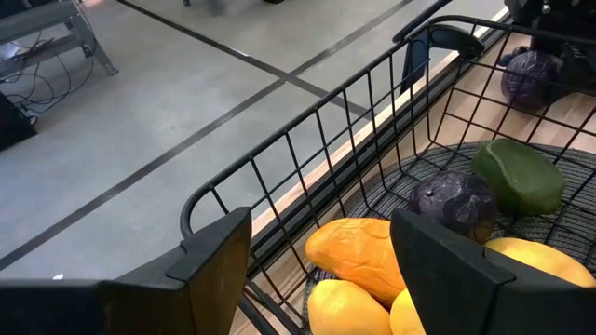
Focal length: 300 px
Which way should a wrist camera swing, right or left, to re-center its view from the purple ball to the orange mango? Left.
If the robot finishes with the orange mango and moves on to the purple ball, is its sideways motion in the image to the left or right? Right.
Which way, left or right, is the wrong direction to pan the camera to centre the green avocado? Left.
